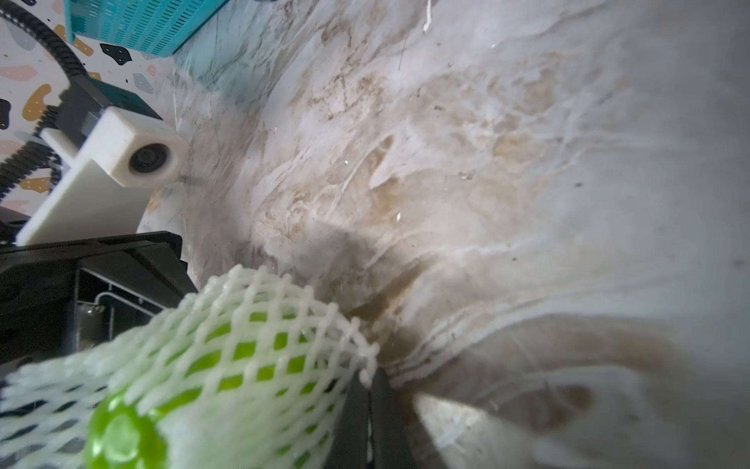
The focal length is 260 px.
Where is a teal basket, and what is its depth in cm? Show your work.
Location: (152, 26)
Endpoints: (66, 28), (199, 28)
Size in the image = 199 - 66 = 133 px
Actual size ≈ 16.3 cm
Distance = focal length × actual size / size in the image = 260 × 16.3 / 133 = 31.9 cm
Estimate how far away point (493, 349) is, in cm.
7.4
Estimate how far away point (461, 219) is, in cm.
8.4
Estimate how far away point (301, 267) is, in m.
0.137
